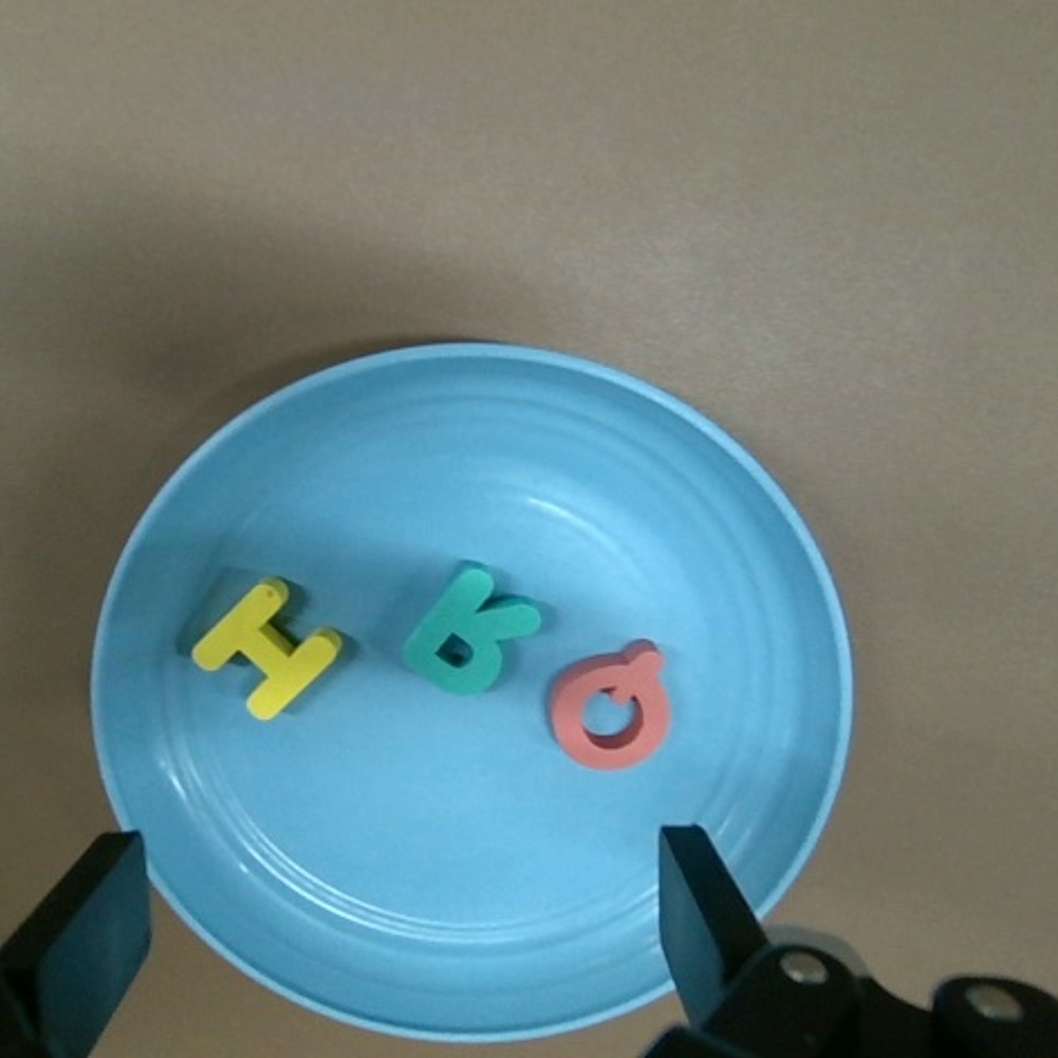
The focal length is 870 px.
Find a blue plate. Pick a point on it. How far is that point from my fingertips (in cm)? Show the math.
Where the fingertips would meet: pixel (404, 839), depth ≈ 16.4 cm
Blue plate: pixel (395, 850), depth ≈ 25.6 cm
Ahead = object depth − fingertip depth = 25.6 − 16.4 = 9.2 cm
Right of the fingertips ≈ -0.9 cm
Down from the fingertips ≈ 3.7 cm
Total distance = √(ahead² + right² + down²) = √(9.2² + (-0.9)² + 3.7²) = 10.0 cm
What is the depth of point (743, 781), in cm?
24.4
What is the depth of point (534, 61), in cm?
21.0
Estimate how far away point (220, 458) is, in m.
0.210
